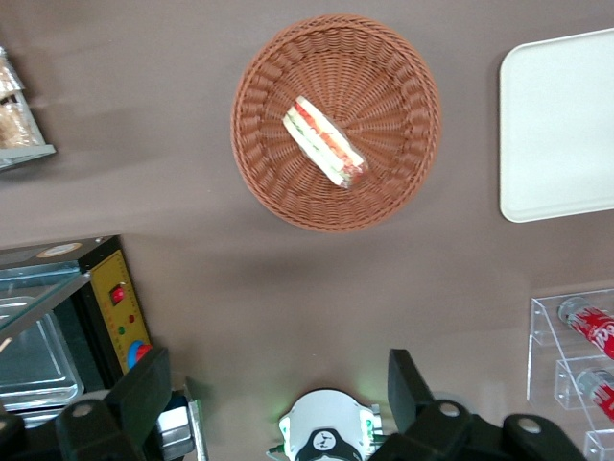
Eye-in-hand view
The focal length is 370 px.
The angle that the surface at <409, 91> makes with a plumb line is 29°.
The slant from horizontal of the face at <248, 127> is 62°.
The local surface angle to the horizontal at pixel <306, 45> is 64°.
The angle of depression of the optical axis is 72°.
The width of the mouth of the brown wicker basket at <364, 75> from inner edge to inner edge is 27.6 centimeters.
